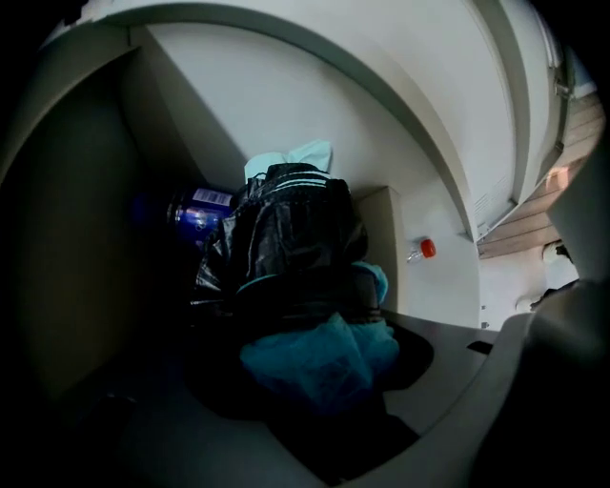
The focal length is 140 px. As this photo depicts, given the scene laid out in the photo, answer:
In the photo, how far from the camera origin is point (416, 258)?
0.245 metres

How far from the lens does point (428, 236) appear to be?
20.4 cm

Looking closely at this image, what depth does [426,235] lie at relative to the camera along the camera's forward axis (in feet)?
0.662
